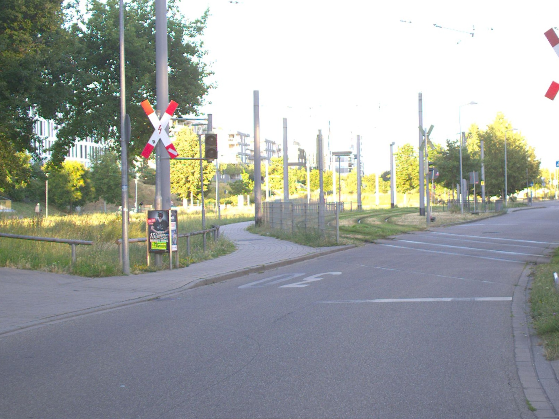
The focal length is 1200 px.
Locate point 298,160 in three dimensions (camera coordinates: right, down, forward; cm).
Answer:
(121, -305, 7516)

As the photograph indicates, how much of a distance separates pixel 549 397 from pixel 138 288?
13518 millimetres

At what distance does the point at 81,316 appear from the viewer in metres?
17.4

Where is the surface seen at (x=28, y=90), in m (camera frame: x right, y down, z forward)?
(-7.09, -3.34, 33.80)

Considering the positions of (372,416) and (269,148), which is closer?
(372,416)

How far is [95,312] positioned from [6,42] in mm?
17060

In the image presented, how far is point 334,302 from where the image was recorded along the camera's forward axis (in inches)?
744

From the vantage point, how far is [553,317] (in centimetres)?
1331

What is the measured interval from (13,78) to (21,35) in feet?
4.49

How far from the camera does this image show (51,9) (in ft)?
110

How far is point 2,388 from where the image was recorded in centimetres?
1038

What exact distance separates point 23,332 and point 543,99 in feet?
33.2

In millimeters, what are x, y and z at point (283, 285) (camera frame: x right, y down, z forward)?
(81, 1481, 23525)

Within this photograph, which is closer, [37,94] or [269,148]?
[37,94]

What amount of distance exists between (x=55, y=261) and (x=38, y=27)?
36.3ft

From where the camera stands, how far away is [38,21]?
3436 cm

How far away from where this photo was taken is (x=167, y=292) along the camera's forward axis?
21725 millimetres

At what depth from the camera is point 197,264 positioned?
1074 inches

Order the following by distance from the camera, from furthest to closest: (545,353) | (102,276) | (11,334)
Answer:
1. (102,276)
2. (11,334)
3. (545,353)

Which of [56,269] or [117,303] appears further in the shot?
[56,269]

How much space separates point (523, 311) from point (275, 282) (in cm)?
829

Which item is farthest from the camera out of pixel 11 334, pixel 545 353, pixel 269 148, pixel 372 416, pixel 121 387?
pixel 269 148

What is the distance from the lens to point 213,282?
22.9m
